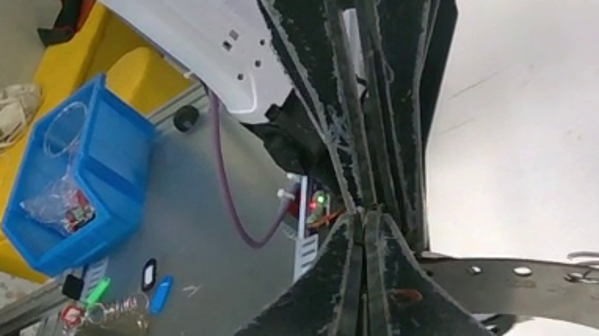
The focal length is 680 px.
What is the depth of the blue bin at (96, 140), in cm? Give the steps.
Actual span: about 24.0 cm
Opposite edges: (16, 245), (144, 117)
Span in pixels = sqrt((144 - 16)^2 + (245 - 117)^2) = 181 px
Depth = focal length * actual span / span in pixels = 680 * 24.0 / 181 = 90.2 cm
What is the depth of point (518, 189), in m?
0.55
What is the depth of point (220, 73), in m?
0.55
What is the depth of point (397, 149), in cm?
15.6
